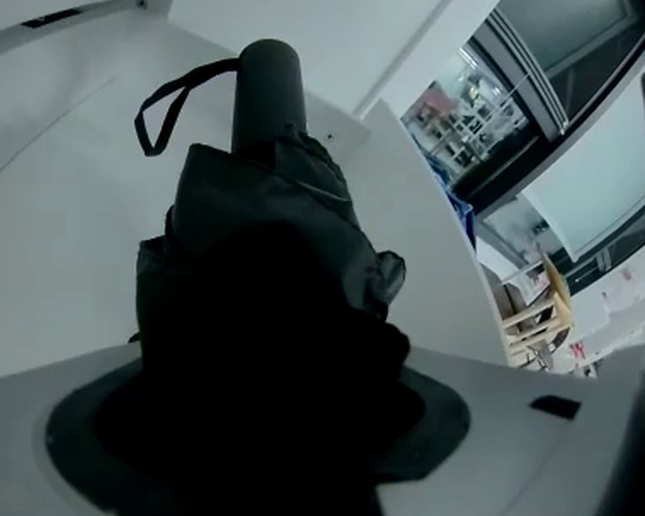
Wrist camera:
the surface at [171, 68] z-depth	18.6 cm
camera range to the surface at [191, 4]	33.1 cm
the surface at [378, 60] to the surface at [216, 103] straight line	46.7 cm
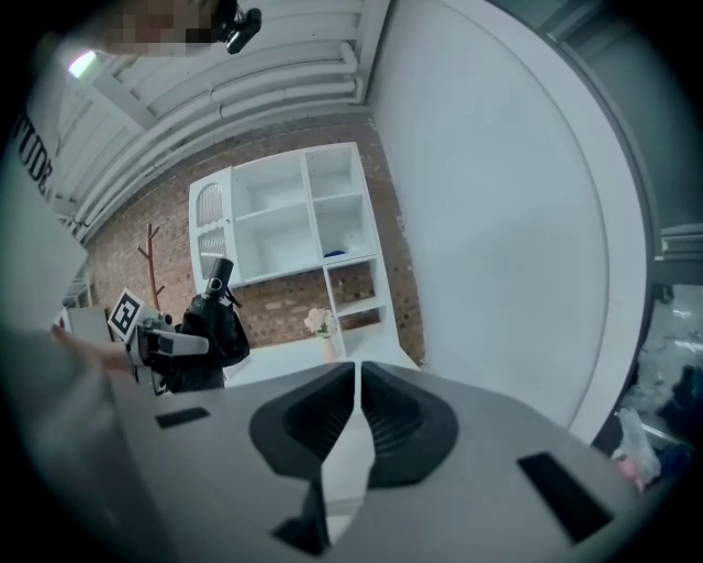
the surface at [355, 189] z-depth	93.7 cm
camera range to the surface at [481, 287]	60.3 cm
the surface at [481, 197] to the surface at [278, 236] straight line	106.1 cm
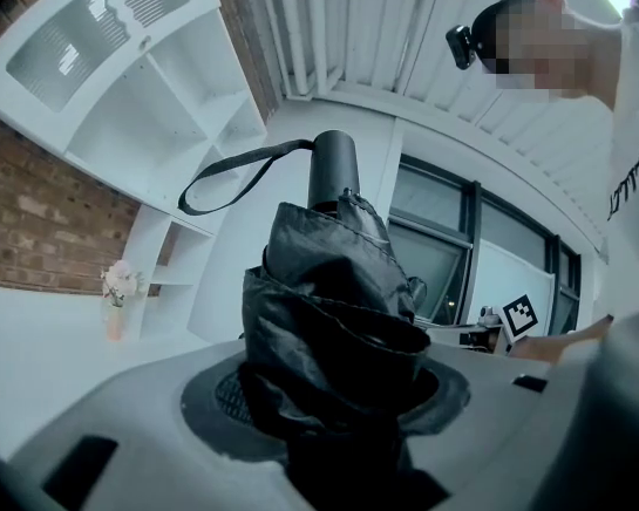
the surface at [489, 217] z-depth	143.4 cm
camera range to the surface at [281, 159]	122.7 cm
the surface at [489, 217] to the surface at [198, 311] straight line	281.4 cm
